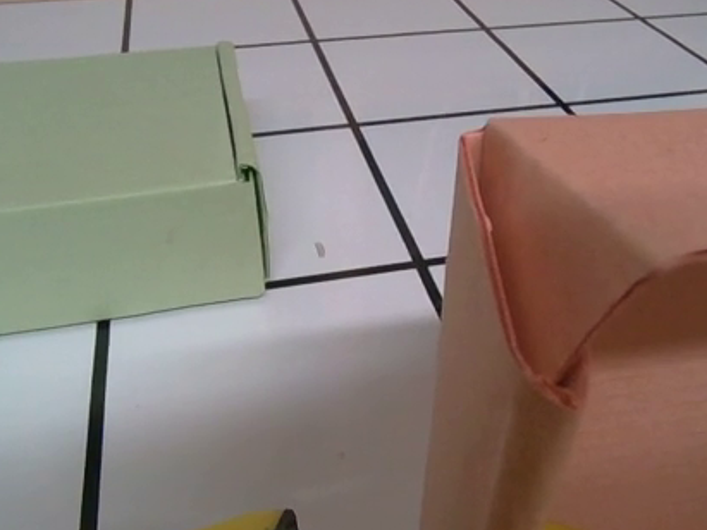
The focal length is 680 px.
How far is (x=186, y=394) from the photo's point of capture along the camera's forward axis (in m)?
0.181

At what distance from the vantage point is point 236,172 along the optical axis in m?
0.190

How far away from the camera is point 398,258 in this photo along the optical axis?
226 millimetres

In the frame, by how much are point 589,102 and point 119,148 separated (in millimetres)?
219

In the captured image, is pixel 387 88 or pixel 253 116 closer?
pixel 253 116

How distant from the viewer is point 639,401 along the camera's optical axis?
128 mm

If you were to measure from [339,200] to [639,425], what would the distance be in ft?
0.488

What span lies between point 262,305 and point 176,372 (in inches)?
1.35

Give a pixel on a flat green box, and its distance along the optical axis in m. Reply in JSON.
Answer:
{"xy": [19, 205], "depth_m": 0.177}

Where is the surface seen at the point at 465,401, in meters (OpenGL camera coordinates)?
(0.013, -0.016, -0.076)

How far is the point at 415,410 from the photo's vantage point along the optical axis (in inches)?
6.93

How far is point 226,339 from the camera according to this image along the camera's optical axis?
0.197 m

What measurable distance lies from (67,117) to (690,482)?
0.656 feet

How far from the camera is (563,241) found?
0.060 m

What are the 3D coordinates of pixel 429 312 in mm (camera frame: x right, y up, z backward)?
(23, -14, -206)

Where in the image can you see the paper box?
(690, 326)

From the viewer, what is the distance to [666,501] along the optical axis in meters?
0.140

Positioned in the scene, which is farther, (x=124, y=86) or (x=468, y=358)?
(x=124, y=86)

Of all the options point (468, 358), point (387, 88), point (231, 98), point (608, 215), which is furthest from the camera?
point (387, 88)
